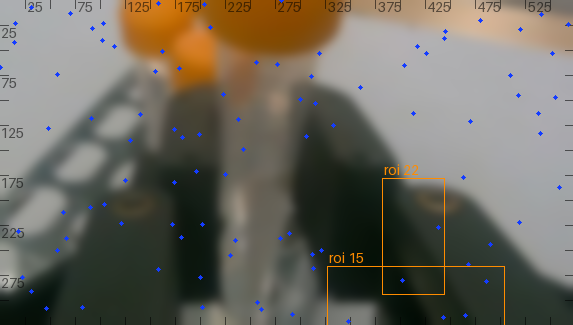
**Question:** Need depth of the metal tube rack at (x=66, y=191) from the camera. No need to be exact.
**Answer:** About 6 in.

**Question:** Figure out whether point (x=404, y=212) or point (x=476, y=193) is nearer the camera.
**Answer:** Point (x=404, y=212).

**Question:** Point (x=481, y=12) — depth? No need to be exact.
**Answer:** About 18 in.

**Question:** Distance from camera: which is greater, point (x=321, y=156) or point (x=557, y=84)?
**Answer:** Point (x=557, y=84).

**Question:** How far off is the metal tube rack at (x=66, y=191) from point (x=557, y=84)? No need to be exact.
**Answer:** About 12 in.

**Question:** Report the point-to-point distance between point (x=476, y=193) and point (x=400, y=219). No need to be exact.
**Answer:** About 8 in.

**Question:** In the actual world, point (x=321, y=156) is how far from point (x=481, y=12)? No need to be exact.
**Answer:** About 16 in.

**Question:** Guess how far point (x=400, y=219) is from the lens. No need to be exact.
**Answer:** About 3 in.

